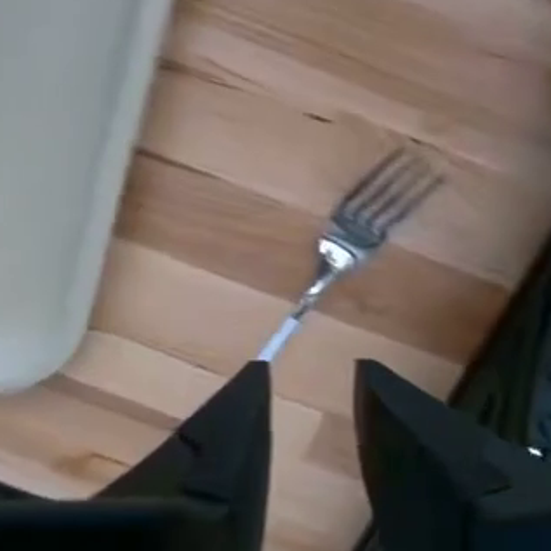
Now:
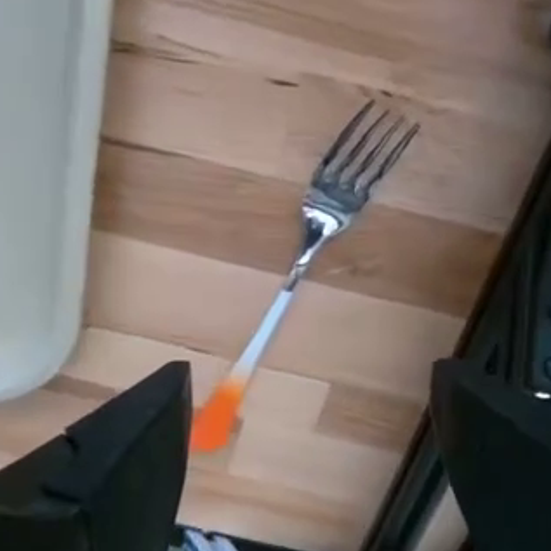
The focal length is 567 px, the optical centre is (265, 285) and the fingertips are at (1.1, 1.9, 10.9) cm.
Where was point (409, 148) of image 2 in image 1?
[431, 196]
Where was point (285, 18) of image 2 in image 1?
[330, 58]
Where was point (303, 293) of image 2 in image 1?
[310, 323]
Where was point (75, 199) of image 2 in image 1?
[100, 205]
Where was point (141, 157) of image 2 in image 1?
[171, 172]
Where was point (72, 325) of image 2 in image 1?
[79, 327]
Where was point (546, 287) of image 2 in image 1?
[548, 348]
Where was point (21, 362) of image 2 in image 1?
[23, 357]
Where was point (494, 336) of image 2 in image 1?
[490, 388]
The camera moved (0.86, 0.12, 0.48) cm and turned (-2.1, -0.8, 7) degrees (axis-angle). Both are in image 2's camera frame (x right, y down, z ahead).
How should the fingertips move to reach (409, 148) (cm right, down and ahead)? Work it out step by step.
Same point in image 1: (431, 196)
Lens distortion: small
With the camera's turn undone = (431, 196) rotated by (2.1, 0.8, -7) degrees = (427, 154)
Parallax in x = 427 − 409 = 18 px
Pixels from centre = 427 − 265 = 162 px
Depth = (focal length × move right − pixels from centre × move ahead) / parallax = (567 × 0.86 − 162 × 0.48) / 18 = (487.62 − 77.76) / 18 = 409.86 / 18 = 22.8 cm
Right of the camera = (x − centre x) × depth / focal length = (409 − 265) × 22.8 / 567 = 5.8 cm
Down from the camera = (y − centre y) × depth / focal length = (148 − 285) × 22.8 / 567 = -5.5 cm
From the fingertips = (right, down, depth) − fingertips = (5.8, -5.5, 22.8) − (1.1, 1.9, 10.9) = (4.7, -7.4, 11.9) cm
Would closing now pinch that exact spot? no
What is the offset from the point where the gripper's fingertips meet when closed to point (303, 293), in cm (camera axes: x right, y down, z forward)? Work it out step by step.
Same point in image 1: (310, 323)
Lens distortion: small
With the camera's turn undone = (310, 323) rotated by (2.1, 0.8, -7) degrees = (321, 296)
Parallax in x = 321 − 303 = 18 px
Pixels from centre = 321 − 265 = 56 px
Depth = (focal length × move right − pixels from centre × move ahead) / parallax = (567 × 0.86 − 56 × 0.48) / 18 = (487.62 − 26.88) / 18 = 460.74 / 18 = 25.6 cm
Right of the camera = (x − centre x) × depth / focal length = (303 − 265) × 25.6 / 567 = 1.7 cm
Down from the camera = (y − centre y) × depth / focal length = (293 − 285) × 25.6 / 567 = 0.4 cm
From the fingertips = (right, down, depth) − fingertips = (1.7, 0.4, 25.6) − (1.1, 1.9, 10.9) = (0.6, -1.5, 14.7) cm
Would closing now pinch that exact spot? no
